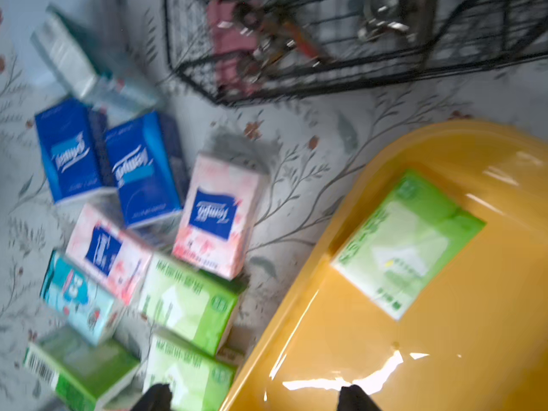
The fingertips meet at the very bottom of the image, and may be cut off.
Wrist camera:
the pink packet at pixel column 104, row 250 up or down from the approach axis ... down
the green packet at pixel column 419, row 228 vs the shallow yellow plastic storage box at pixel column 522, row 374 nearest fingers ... the green packet
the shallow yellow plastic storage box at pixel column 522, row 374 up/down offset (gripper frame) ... 0.07 m down
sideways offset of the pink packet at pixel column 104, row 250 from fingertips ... 0.13 m left
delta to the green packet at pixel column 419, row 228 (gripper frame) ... 0.09 m right, 0.02 m up, 0.08 m forward
